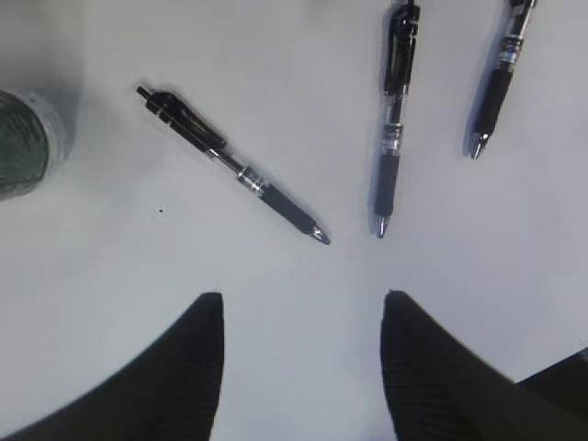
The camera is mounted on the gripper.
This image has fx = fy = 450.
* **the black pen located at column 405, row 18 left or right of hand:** right
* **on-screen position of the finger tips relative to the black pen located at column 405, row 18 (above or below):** below
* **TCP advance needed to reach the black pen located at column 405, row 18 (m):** 0.180
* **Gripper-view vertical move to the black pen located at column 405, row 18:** up
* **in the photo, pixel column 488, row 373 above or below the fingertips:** below
